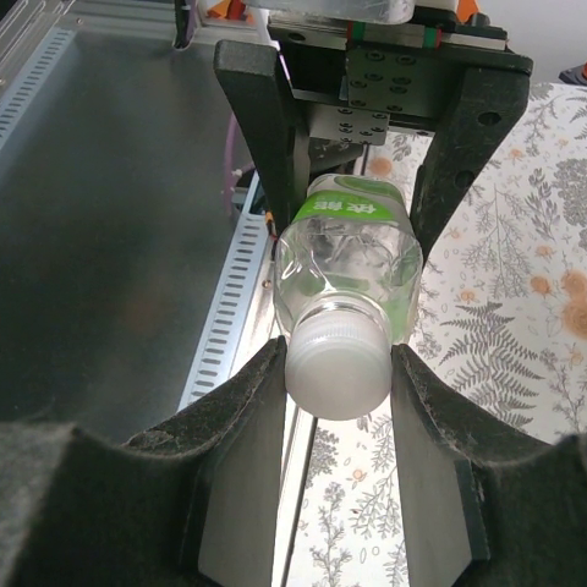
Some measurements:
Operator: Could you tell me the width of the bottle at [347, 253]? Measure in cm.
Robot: Looks like 5.4cm.
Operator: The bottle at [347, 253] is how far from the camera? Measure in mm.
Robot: Maybe 175mm.
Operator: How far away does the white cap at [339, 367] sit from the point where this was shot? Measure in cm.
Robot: 13.4cm, roughly.
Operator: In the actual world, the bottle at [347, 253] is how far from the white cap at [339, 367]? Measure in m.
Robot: Best guess: 0.054m.
